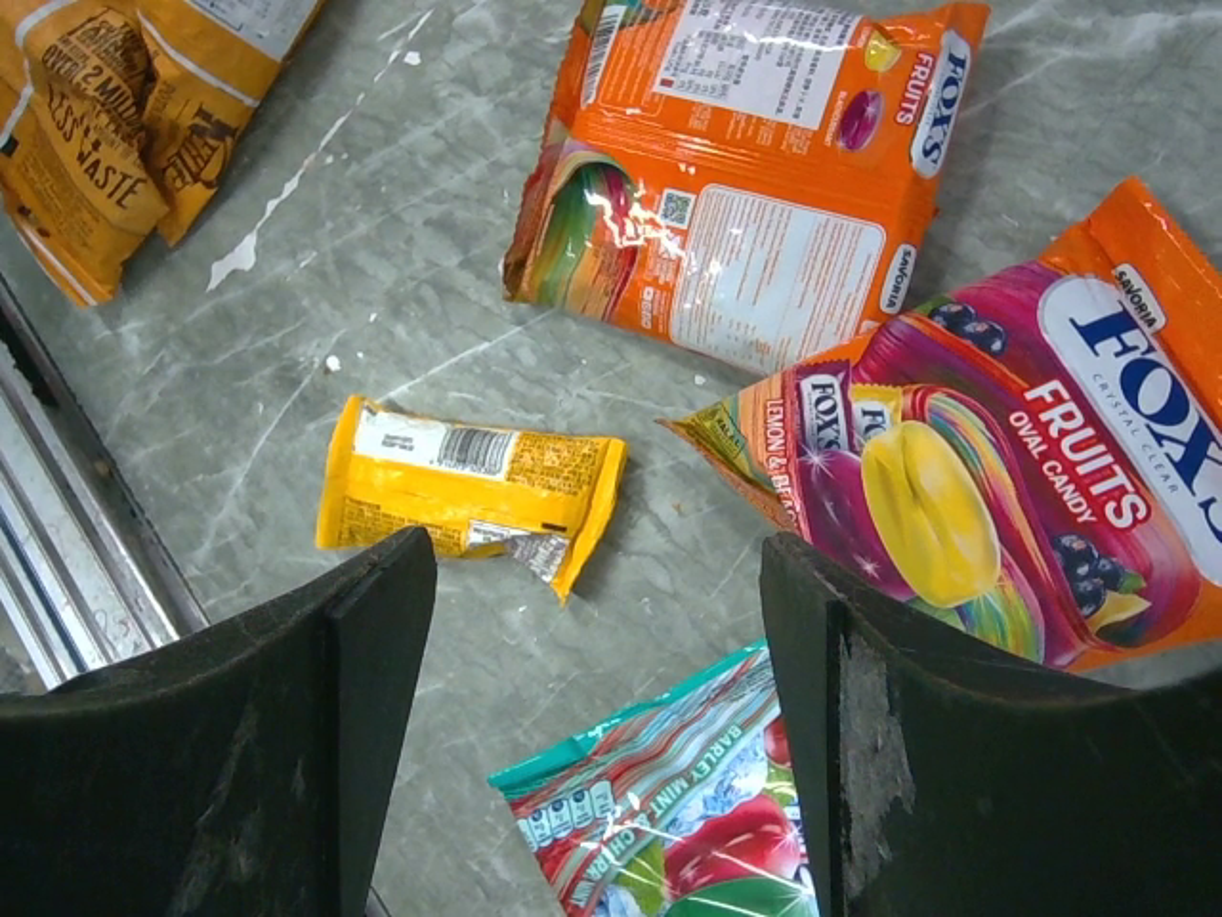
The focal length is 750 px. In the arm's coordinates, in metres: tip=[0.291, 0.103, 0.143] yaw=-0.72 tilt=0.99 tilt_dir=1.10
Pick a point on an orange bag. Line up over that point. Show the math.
Orange bag: at (728, 199)
Spot straight below the gripper: (743, 521)
Error right in the picture ≈ 0.002 m
Error up in the picture ≈ 0.108 m
Picture right, in the arm's axes = (cos(yaw), sin(yaw)) = (cos(-0.72), sin(-0.72)) = (0.752, -0.659)
Picture up, in the arm's axes = (-sin(yaw), cos(yaw)) = (0.659, 0.752)
Move = error right × picture right + error up × picture up = 0.002 × (0.752, -0.659) + 0.108 × (0.659, 0.752) = (0.073, 0.080) m
Goal = tip + move = (0.291, 0.103) + (0.073, 0.080) = (0.364, 0.183) m
Distance to move = √(0.073² + 0.080²) = 0.108 m
Lined up before the move (within 0.02 m)? 0.108 ≥ 0.02, so no
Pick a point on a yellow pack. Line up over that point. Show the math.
Yellow pack: at (524, 495)
Spot straight below the gripper: (743, 521)
Error right in the picture ≈ -0.079 m
Error up in the picture ≈ 0.009 m
Picture right, in the arm's axes = (cos(yaw), sin(yaw)) = (cos(-0.72), sin(-0.72)) = (0.752, -0.659)
Picture up, in the arm's axes = (-sin(yaw), cos(yaw)) = (0.659, 0.752)
Move = error right × picture right + error up × picture up = -0.079 × (0.752, -0.659) + 0.009 × (0.659, 0.752) = (-0.053, 0.059) m
Goal = tip + move = (0.291, 0.103) + (-0.053, 0.059) = (0.238, 0.162) m
Distance to move = √((-0.053)² + 0.059²) = 0.079 m
Lined up before the move (within 0.02 m)? 0.079 ≥ 0.02, so no
